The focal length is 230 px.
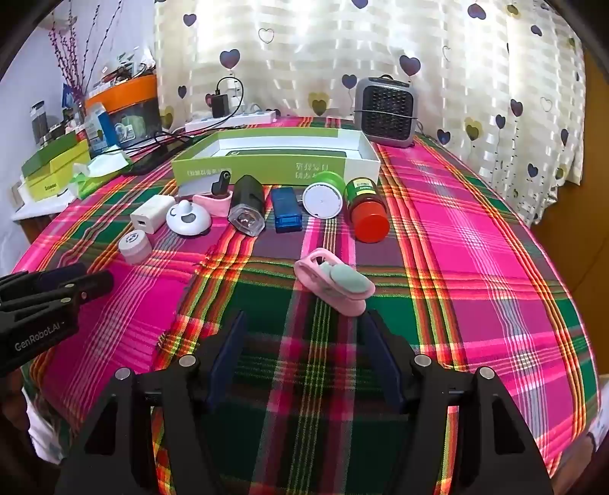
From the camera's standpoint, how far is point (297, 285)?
14.5cm

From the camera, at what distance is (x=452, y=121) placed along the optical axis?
1.636 feet

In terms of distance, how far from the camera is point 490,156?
52.3 cm

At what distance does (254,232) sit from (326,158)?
0.354 feet

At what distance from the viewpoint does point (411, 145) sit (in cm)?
40.8

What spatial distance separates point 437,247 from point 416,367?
13.5cm

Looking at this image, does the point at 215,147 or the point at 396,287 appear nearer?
the point at 396,287

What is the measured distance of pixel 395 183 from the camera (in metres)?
0.26

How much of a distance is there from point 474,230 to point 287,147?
0.29 m

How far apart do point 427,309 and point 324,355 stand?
71 millimetres

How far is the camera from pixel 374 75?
1.578ft

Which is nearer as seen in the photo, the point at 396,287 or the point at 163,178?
the point at 396,287

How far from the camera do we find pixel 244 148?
0.35 meters

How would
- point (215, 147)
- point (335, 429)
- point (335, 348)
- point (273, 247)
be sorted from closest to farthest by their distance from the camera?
point (335, 429), point (335, 348), point (273, 247), point (215, 147)

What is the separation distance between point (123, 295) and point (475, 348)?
240mm

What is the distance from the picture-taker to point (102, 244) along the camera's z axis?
0.18 m

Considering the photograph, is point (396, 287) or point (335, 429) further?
point (396, 287)

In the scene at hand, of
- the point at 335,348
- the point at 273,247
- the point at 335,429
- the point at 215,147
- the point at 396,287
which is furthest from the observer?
the point at 215,147

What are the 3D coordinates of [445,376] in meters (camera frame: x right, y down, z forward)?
(0.049, 0.041, 0.061)

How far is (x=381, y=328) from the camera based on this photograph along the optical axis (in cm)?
9.4

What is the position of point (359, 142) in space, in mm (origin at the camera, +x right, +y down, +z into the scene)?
(89, -177, 329)

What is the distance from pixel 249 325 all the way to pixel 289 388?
0.138ft

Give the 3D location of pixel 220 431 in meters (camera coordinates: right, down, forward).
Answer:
(-0.037, 0.080, 0.079)
